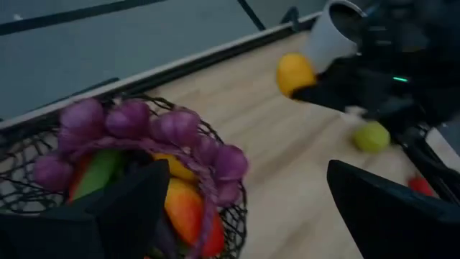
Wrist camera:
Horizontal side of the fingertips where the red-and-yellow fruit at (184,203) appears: left
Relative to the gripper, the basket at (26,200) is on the left.
